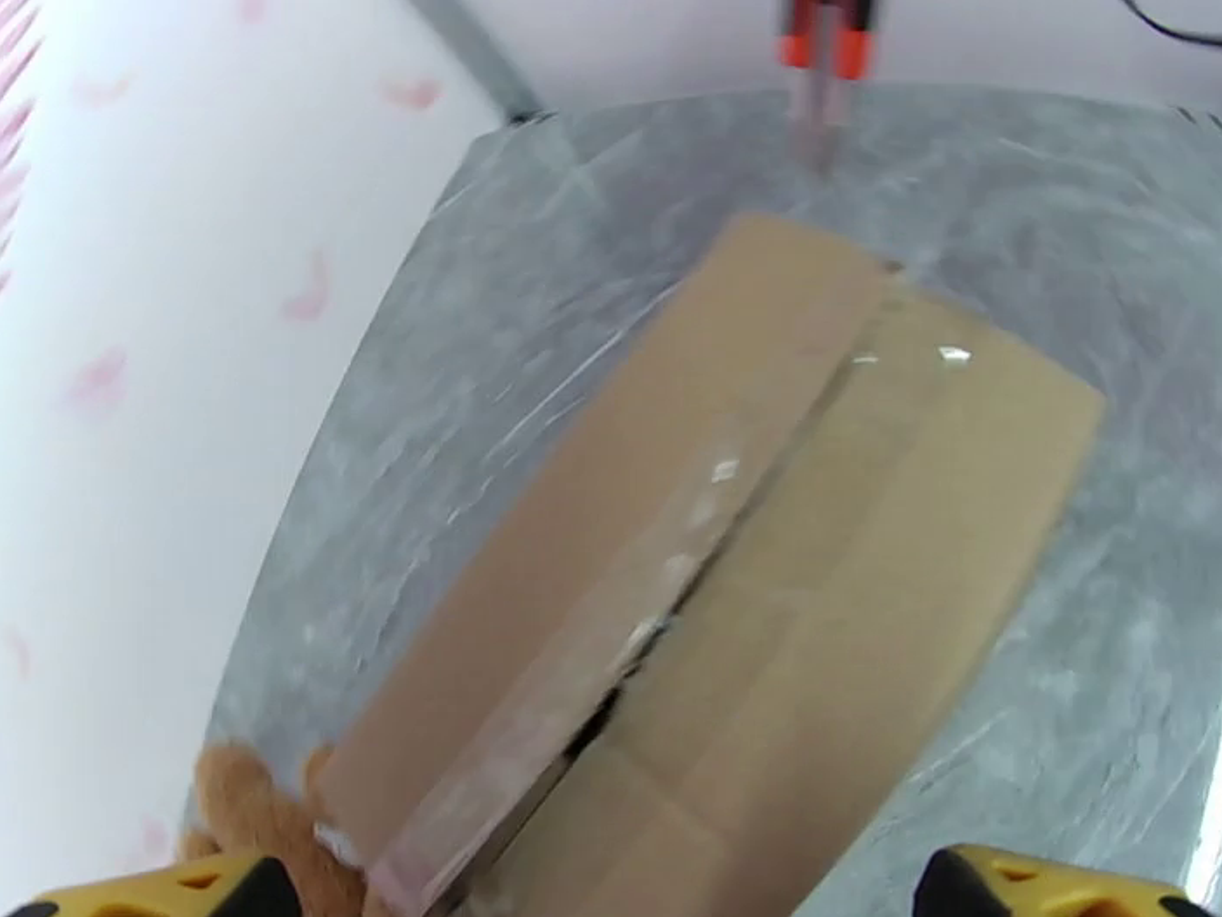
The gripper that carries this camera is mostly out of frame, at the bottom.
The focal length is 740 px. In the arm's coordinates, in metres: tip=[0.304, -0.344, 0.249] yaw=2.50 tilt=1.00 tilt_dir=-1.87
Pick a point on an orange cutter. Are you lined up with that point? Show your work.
Orange cutter: at (818, 58)
Going straight down, the gripper lands at: (780, 874)
Offset right in the image ≈ 0.057 m
Offset up in the image ≈ 0.233 m
Image right, in the arm's axes = (cos(yaw), sin(yaw)) = (cos(2.50), sin(2.50)) = (-0.801, 0.598)
Image up, in the arm's axes = (-sin(yaw), cos(yaw)) = (-0.598, -0.801)
Move = offset right × image right + offset up × image up = 0.057 × (-0.801, 0.598) + 0.233 × (-0.598, -0.801) = (-0.185, -0.153) m
Target = tip + move = (0.304, -0.344) + (-0.185, -0.153) = (0.119, -0.497) m
Length of the move = √((-0.185)² + (-0.153)²) = 0.240 m
Lined up (within 0.02 m)? 0.240 ≥ 0.02, so no
